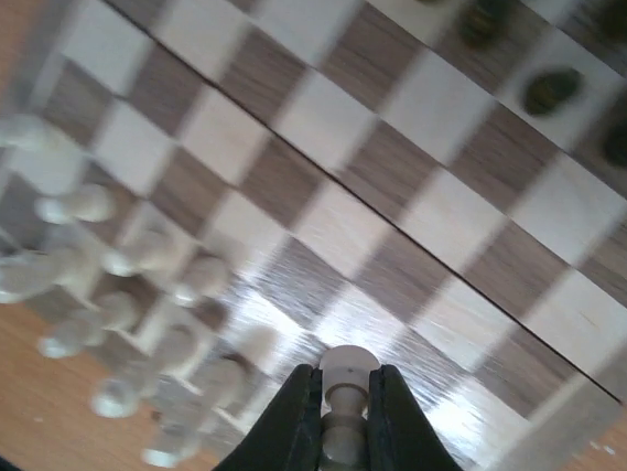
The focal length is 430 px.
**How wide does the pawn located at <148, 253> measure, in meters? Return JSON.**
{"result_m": 0.014}

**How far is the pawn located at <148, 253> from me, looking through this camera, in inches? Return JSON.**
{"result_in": 7.0}

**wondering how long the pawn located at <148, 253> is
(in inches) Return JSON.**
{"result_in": 1.1}

